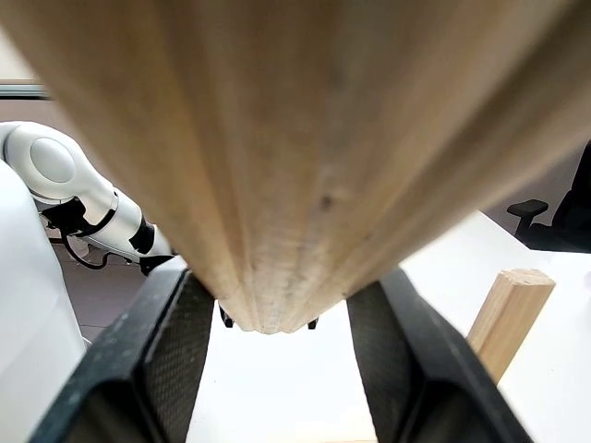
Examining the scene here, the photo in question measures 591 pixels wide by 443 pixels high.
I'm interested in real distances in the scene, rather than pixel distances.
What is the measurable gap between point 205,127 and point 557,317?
2.186 feet

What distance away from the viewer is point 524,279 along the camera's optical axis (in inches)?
7.96

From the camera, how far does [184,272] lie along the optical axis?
0.073m

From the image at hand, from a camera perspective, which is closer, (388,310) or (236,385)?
(388,310)

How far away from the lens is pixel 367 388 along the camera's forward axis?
76mm

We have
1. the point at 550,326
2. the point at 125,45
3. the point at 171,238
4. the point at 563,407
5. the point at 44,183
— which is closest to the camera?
the point at 125,45

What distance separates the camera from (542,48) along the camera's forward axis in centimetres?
3.0

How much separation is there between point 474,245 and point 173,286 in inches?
30.05

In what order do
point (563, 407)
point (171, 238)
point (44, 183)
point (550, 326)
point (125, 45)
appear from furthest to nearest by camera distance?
point (550, 326) → point (563, 407) → point (44, 183) → point (171, 238) → point (125, 45)

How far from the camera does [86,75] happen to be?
0.032 metres

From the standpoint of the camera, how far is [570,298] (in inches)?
20.50

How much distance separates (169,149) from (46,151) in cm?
31.7

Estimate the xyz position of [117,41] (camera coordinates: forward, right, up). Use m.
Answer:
(0.030, -0.019, 0.021)

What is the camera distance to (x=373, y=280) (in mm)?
72

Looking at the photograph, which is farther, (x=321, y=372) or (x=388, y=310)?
(x=321, y=372)

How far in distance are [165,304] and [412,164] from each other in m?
0.058

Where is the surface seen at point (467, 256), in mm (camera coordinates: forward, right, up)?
(631, 398, -42)

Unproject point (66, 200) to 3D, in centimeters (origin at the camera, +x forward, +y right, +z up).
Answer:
(28.6, -22.9, 3.8)

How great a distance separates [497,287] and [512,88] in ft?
0.738

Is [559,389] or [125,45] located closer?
[125,45]

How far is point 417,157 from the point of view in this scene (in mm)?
37

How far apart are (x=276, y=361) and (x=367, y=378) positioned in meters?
0.349

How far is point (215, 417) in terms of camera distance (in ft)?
1.084
